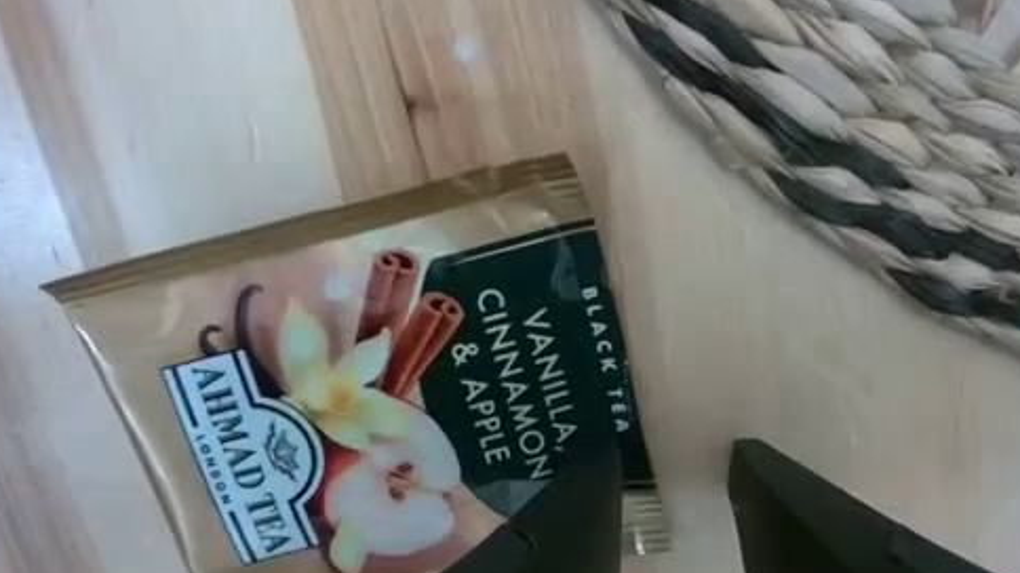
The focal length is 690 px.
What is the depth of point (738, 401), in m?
0.099
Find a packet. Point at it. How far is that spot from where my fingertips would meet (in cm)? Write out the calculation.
Where the fingertips would meet: pixel (680, 457), depth ≈ 10.9 cm
Packet: pixel (361, 352), depth ≈ 9.3 cm
Forward = object depth - fingertip depth = 9.3 - 10.9 = -1.6 cm
Right of the fingertips ≈ -4.5 cm
Down from the fingertips ≈ -1.7 cm
Total distance = √(forward² + right² + down²) = √((-1.6)² + (-4.5)² + (-1.7)²) = 5.1 cm
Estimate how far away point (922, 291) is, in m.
0.092
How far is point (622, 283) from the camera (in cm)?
9.5
